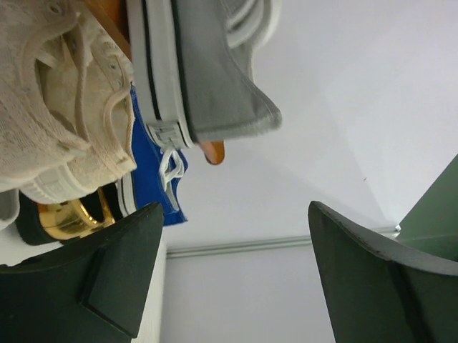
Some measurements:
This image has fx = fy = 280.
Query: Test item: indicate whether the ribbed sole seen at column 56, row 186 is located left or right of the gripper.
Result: Left.
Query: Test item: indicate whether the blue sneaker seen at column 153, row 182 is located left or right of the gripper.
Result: Left.
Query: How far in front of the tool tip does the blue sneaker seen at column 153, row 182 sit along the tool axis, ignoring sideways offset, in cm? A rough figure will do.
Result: 17 centimeters.
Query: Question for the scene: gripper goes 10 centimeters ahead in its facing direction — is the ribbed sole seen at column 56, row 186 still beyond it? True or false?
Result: False.
